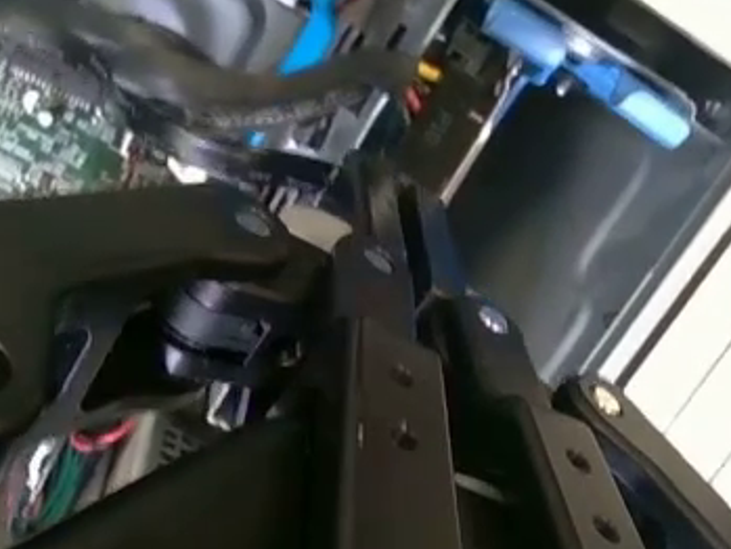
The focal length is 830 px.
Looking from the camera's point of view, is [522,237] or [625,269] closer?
[625,269]

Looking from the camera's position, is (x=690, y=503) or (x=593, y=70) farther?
(x=593, y=70)

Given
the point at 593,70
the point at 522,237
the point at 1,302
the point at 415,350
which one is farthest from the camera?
the point at 522,237

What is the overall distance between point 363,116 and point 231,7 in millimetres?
142

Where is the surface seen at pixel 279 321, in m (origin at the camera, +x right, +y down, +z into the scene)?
(-0.012, 0.006, 0.113)

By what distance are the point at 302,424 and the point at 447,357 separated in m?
0.035

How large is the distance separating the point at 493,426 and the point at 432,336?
0.083 feet

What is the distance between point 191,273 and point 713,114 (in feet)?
0.410

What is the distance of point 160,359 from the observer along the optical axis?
10.8 centimetres

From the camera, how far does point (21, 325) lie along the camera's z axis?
3.04 inches

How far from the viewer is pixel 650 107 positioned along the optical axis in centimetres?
16.8

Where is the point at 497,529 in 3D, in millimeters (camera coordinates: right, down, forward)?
(14, 27, 90)

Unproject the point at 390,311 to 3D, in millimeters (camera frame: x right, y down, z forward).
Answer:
(3, 5, 114)

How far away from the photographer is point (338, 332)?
0.337 ft

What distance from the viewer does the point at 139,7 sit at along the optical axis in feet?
0.980

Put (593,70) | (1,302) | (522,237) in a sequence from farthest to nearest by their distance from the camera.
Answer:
(522,237) > (593,70) > (1,302)

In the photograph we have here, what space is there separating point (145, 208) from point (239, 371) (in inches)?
1.00

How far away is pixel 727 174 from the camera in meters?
0.172

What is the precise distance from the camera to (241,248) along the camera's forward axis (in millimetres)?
110

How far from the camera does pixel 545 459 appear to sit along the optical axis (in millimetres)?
92

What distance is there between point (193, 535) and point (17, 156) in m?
0.263

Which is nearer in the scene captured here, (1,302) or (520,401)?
(1,302)

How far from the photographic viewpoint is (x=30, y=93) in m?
0.293
